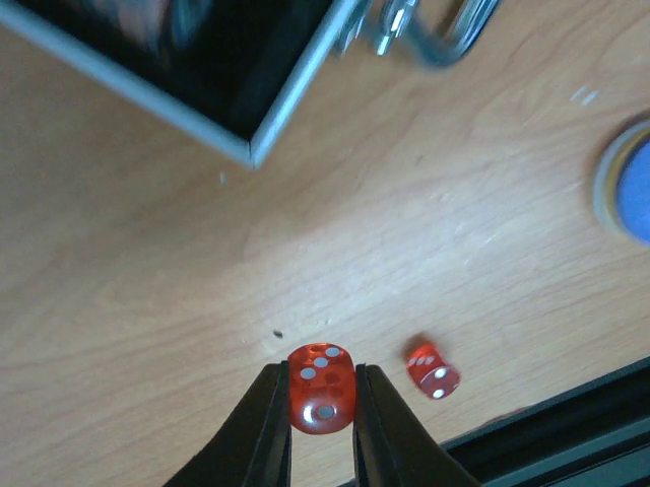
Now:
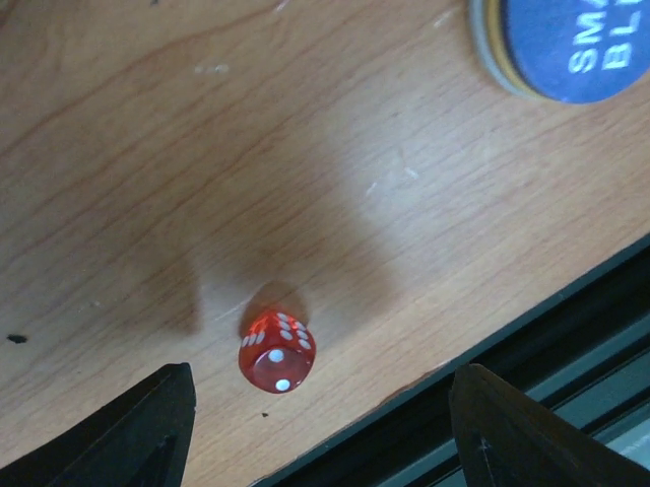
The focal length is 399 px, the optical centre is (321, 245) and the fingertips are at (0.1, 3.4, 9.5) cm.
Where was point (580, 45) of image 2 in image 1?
out of view
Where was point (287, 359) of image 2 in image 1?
[447, 377]
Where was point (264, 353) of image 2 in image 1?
[434, 370]
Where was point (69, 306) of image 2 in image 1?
[313, 320]
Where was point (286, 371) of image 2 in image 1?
[445, 385]
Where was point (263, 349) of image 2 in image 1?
[433, 367]
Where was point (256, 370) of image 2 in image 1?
[423, 381]
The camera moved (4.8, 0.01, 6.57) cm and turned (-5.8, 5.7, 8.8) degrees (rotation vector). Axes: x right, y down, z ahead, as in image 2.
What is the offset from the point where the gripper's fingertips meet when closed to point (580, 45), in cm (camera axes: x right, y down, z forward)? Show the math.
Match in image 1: out of view, so can't triangulate
Depth ~ 8.9 cm
Right of the camera = (x - centre x) * depth / focal length = (580 - 321) * 8.9 / 399 = 5.8 cm
Down from the camera = (y - centre y) * depth / focal length = (45 - 245) * 8.9 / 399 = -4.5 cm
Offset = (right, down, depth) - fingertips = (5.8, -4.5, 8.9) - (0.1, 3.4, 9.5) = (5.7, -7.9, -0.6) cm
Between the fingers? no
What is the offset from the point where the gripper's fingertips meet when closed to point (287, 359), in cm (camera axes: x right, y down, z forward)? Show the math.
Match in image 1: (447, 377)
Lens distortion: small
Corrected for the turn = (447, 377) rotated by (5.8, -5.7, -8.8) degrees = (417, 314)
Shift in x = 417 - 287 = 130 px
Pixels from centre = 417 - 321 = 96 px
Depth = (focal length * move right - pixels from centre * move ahead) / shift = (399 * 4.8 - 96 * 6.57) / 130 = (1915.2 - 630.72) / 130 = 1284.48 / 130 = 9.9 cm
Right of the camera = (x - centre x) * depth / focal length = (287 - 321) * 9.9 / 399 = -0.8 cm
Down from the camera = (y - centre y) * depth / focal length = (359 - 245) * 9.9 / 399 = 2.8 cm
Offset = (right, down, depth) - fingertips = (-0.8, 2.8, 9.9) - (0.1, 3.4, 9.5) = (-0.9, -0.6, 0.4) cm
Between the fingers? maybe
